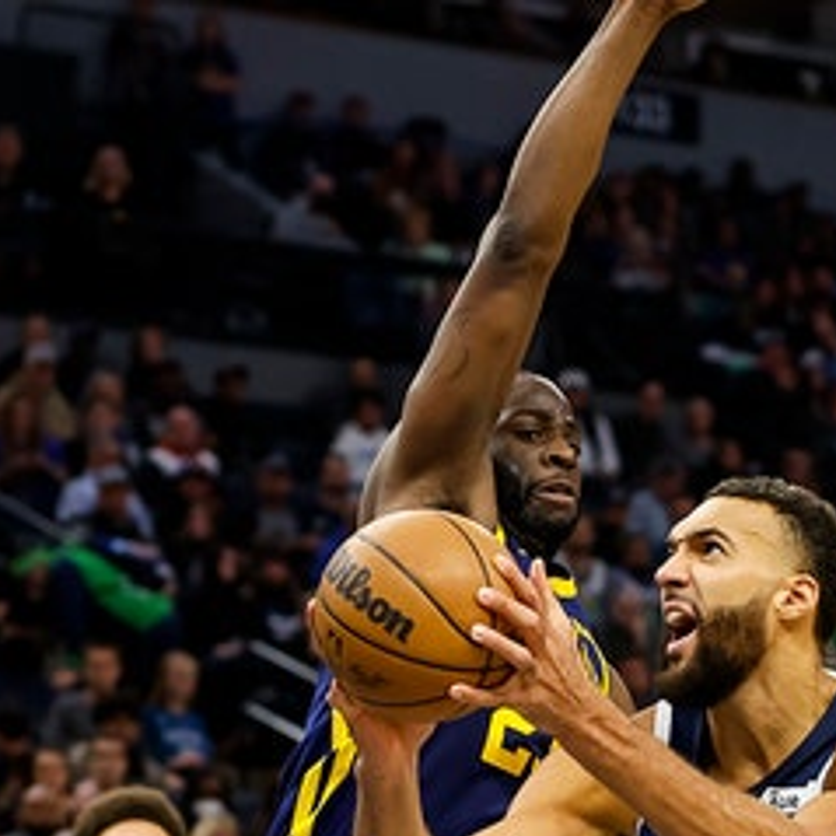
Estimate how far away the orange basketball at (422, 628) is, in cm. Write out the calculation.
Edges: (408, 510), (408, 719)
Physical size ≈ 30.9 cm
Apparent size = 719 - 510 = 209 px
Focal length ≈ 3550 px
Distance from the camera = focal length * physical size / apparent size = 3550 * 30.9 / 209 = 524.9 cm
